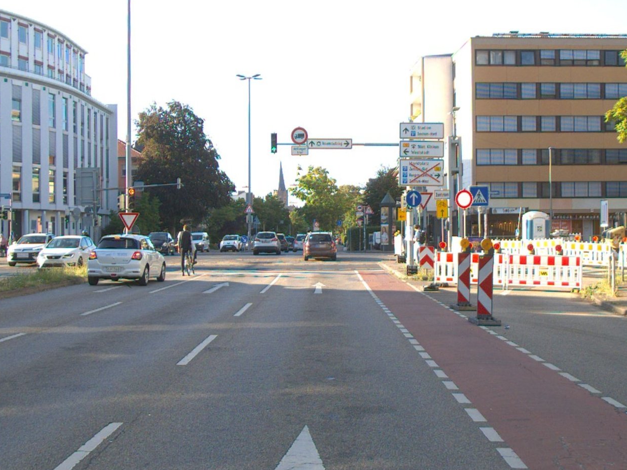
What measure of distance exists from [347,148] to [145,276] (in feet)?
44.4

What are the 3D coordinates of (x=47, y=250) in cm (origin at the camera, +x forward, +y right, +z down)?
(4086, -1326, 73)

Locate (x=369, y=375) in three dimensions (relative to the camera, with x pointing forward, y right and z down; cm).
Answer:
(916, 63, 150)

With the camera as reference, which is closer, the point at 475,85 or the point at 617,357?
the point at 617,357

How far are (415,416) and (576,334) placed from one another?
706 centimetres

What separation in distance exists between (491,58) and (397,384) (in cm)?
6775

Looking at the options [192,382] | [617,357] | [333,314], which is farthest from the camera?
[333,314]

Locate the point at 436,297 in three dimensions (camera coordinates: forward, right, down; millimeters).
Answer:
(20919, 3164, 1545)

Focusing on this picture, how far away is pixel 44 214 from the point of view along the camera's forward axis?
262 ft

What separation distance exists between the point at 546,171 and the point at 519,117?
5.20 meters

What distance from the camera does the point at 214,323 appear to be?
14.4m

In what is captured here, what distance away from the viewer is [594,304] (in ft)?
63.9

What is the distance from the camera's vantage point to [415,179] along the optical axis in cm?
3518

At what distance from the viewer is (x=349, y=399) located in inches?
308

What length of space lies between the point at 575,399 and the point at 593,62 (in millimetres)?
70855

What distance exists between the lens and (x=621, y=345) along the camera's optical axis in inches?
465

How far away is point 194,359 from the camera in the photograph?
33.3 feet

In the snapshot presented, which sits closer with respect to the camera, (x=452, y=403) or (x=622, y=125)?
(x=452, y=403)

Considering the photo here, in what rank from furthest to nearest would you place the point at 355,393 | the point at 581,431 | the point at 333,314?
the point at 333,314 → the point at 355,393 → the point at 581,431

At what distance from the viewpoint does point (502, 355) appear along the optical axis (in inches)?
415

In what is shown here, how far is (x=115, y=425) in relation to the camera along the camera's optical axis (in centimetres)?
672

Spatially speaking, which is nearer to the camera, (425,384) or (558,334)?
(425,384)

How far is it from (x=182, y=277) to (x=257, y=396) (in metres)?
21.9
